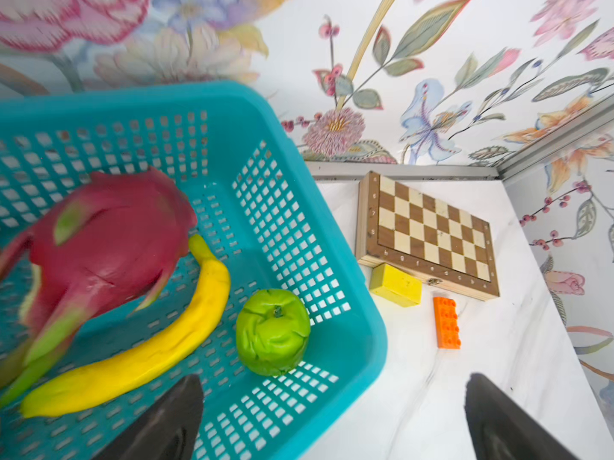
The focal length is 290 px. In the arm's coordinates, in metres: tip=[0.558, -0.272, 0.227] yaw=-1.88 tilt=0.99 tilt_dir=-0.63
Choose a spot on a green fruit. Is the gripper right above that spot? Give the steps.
Green fruit: at (274, 320)
Spot straight below the gripper: (231, 384)
Offset right in the picture ≈ 0.018 m
Offset up in the picture ≈ 0.046 m
Picture right, in the arm's axes = (cos(yaw), sin(yaw)) = (cos(-1.88), sin(-1.88)) = (-0.304, -0.953)
Picture up, in the arm's axes = (-sin(yaw), cos(yaw)) = (0.953, -0.304)
Move = offset right · picture right + offset up · picture up = 0.018 · (-0.304, -0.953) + 0.046 · (0.953, -0.304) = (0.038, -0.031) m
Target = tip + move = (0.558, -0.272) + (0.038, -0.031) = (0.596, -0.303) m
Length of the move = √(0.038² + (-0.031)²) = 0.049 m
Lined up (within 0.02 m)? 0.049 ≥ 0.02, so no
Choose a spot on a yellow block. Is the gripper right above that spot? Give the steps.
Yellow block: at (394, 284)
Spot straight below the gripper: (231, 384)
Offset right in the picture ≈ 0.175 m
Offset up in the picture ≈ 0.101 m
Picture right, in the arm's axes = (cos(yaw), sin(yaw)) = (cos(-1.88), sin(-1.88)) = (-0.304, -0.953)
Picture up, in the arm's axes = (-sin(yaw), cos(yaw)) = (0.953, -0.304)
Move = offset right · picture right + offset up · picture up = 0.175 · (-0.304, -0.953) + 0.101 · (0.953, -0.304) = (0.043, -0.197) m
Target = tip + move = (0.558, -0.272) + (0.043, -0.197) = (0.601, -0.469) m
Length of the move = √(0.043² + (-0.197)²) = 0.202 m
Lined up (within 0.02 m)? 0.202 ≥ 0.02, so no
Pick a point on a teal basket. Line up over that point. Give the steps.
Teal basket: at (12, 154)
Spot straight below the gripper: (231, 384)
Offset right in the picture ≈ -0.167 m
Offset up in the picture ≈ 0.128 m
Picture right, in the arm's axes = (cos(yaw), sin(yaw)) = (cos(-1.88), sin(-1.88)) = (-0.304, -0.953)
Picture up, in the arm's axes = (-sin(yaw), cos(yaw)) = (0.953, -0.304)
Move = offset right · picture right + offset up · picture up = -0.167 · (-0.304, -0.953) + 0.128 · (0.953, -0.304) = (0.173, 0.120) m
Target = tip + move = (0.558, -0.272) + (0.173, 0.120) = (0.731, -0.152) m
Length of the move = √(0.173² + 0.120²) = 0.211 m
Lined up to begin with (within 0.02 m)? 0.211 ≥ 0.02, so no
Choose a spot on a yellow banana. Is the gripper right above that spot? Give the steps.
Yellow banana: at (97, 382)
Spot straight below the gripper: (231, 384)
Offset right in the picture ≈ -0.095 m
Offset up in the picture ≈ 0.003 m
Picture right, in the arm's axes = (cos(yaw), sin(yaw)) = (cos(-1.88), sin(-1.88)) = (-0.304, -0.953)
Picture up, in the arm's axes = (-sin(yaw), cos(yaw)) = (0.953, -0.304)
Move = offset right · picture right + offset up · picture up = -0.095 · (-0.304, -0.953) + 0.003 · (0.953, -0.304) = (0.032, 0.090) m
Target = tip + move = (0.558, -0.272) + (0.032, 0.090) = (0.590, -0.182) m
Length of the move = √(0.032² + 0.090²) = 0.096 m
Lined up (within 0.02 m)? 0.096 ≥ 0.02, so no
